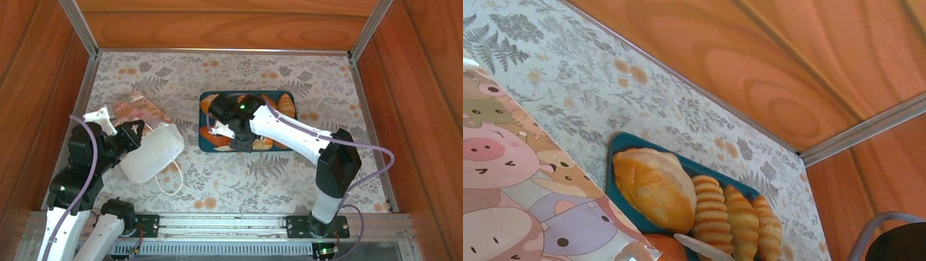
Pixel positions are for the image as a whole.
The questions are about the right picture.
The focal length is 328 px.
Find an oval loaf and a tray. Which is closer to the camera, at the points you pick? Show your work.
Oval loaf: at (654, 188), depth ≈ 43.4 cm
Tray: at (616, 144), depth ≈ 49.2 cm
Compare the depths: 43.4 < 49.2
Closer: oval loaf
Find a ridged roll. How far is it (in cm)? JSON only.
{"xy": [712, 217], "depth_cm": 50.6}
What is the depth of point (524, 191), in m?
0.18
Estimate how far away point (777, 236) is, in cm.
60.5
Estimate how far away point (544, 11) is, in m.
0.52
